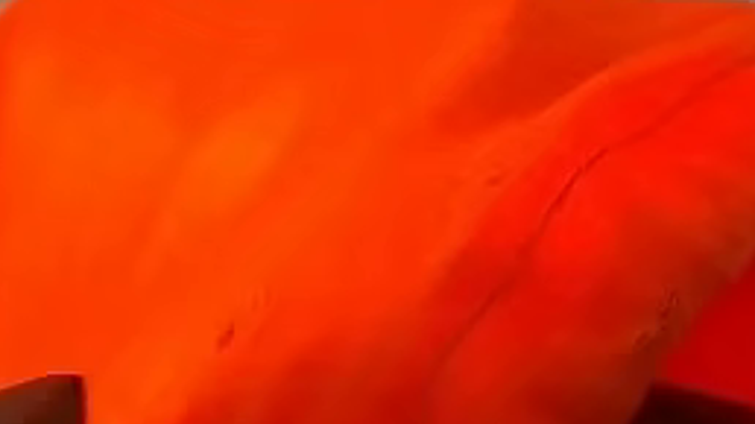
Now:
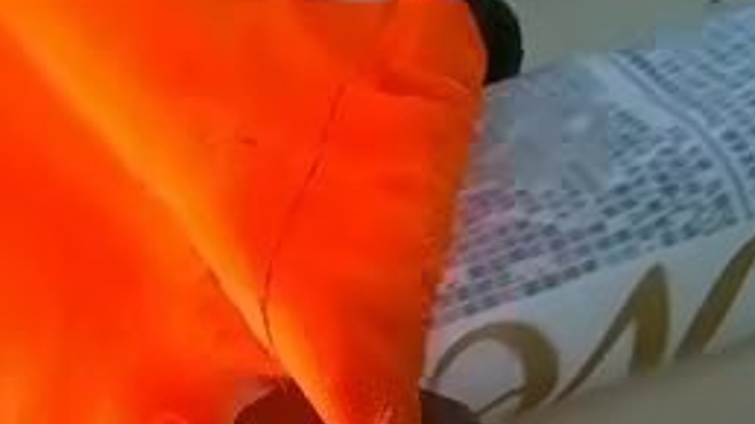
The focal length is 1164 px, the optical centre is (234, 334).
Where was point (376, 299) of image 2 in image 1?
moved
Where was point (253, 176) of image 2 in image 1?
moved
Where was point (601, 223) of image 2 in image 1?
out of view
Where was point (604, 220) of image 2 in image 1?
out of view
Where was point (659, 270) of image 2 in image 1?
out of view
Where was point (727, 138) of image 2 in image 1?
out of view
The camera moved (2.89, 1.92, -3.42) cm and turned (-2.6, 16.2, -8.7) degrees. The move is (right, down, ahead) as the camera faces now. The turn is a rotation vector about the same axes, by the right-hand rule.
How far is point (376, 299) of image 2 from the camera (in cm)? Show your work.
Match in image 1: it moved, so can't triangulate
Estimated depth ~ 9.2 cm
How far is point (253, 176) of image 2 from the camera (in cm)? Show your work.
Match in image 1: it moved, so can't triangulate
Estimated depth ~ 10.5 cm
